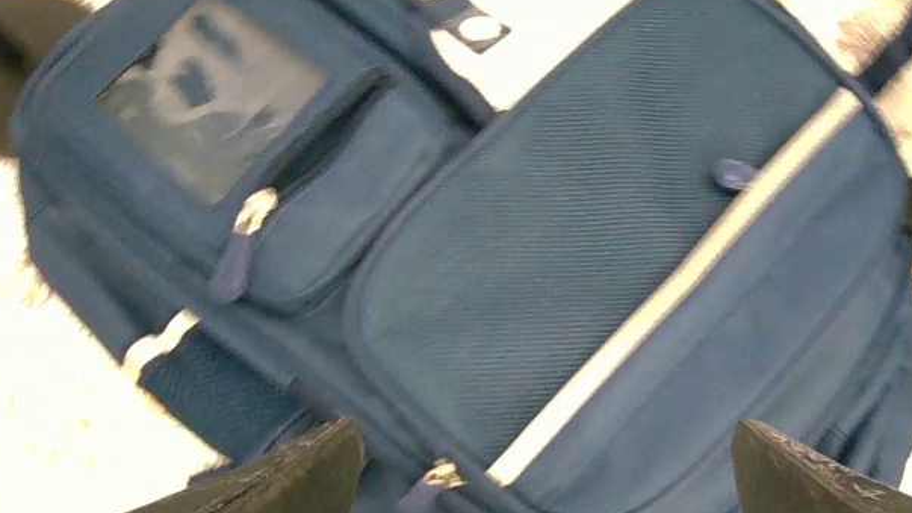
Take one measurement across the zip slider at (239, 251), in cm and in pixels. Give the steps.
Real size: about 4.9 cm
Edges: (221, 302), (262, 190)
Size in the image = sqrt((262 - 221)^2 + (302 - 190)^2) = 119 px
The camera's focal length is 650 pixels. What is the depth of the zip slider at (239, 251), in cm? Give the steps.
Depth = focal length * real size / size in the image = 650 * 4.9 / 119 = 26.8 cm
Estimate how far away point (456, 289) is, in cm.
25.7
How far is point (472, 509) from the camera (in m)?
0.264
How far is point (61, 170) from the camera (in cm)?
29.3
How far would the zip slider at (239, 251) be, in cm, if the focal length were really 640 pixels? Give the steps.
Depth = focal length * real size / size in the image = 640 * 4.9 / 119 = 26.4 cm
